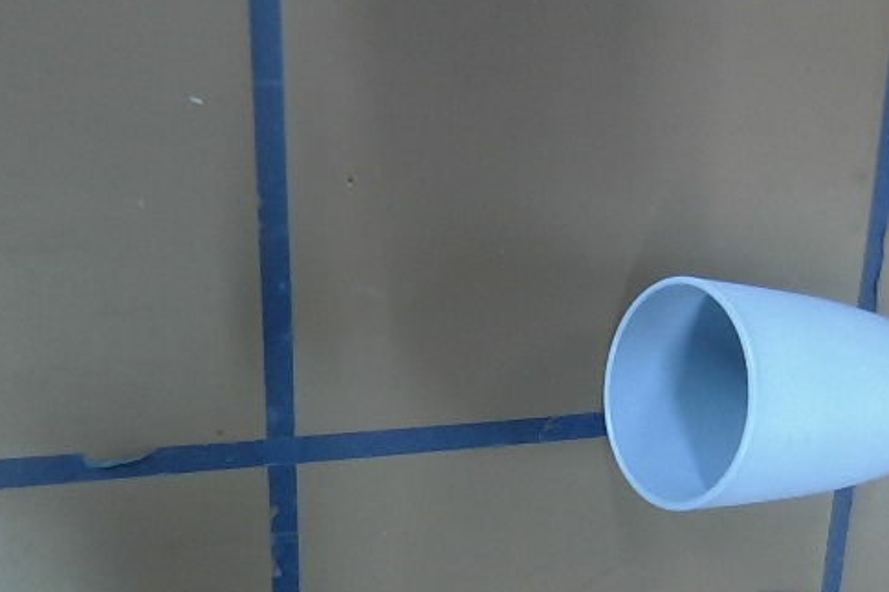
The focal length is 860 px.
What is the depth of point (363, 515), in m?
0.31
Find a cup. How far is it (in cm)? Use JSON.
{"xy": [752, 394], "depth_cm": 25.4}
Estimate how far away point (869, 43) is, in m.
0.32
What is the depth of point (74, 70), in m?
0.25
